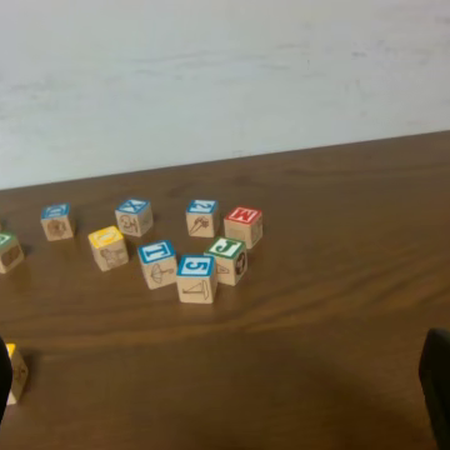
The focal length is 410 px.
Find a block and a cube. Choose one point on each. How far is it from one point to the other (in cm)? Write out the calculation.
Block: at (156, 254), depth ≈ 37.2 cm
Cube: at (229, 249), depth ≈ 36.9 cm
Gap in the image plane ≈ 6.6 cm
Depth gap = 37.2 - 36.9 = 0.3 cm
Straight-line distance = √(gap in the image plane² + depth gap²) = √(6.6² + 0.3²) = 6.6 cm
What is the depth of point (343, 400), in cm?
26.3
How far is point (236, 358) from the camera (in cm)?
30.0
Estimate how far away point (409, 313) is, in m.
0.321
